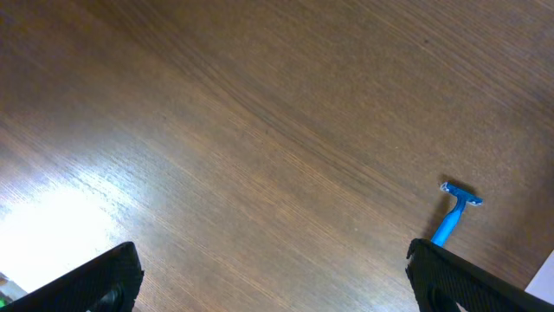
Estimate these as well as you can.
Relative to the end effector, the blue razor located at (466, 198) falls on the right.
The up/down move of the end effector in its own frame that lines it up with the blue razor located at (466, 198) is 10.5 cm down.
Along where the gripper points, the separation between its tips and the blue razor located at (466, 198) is 18.5 cm.
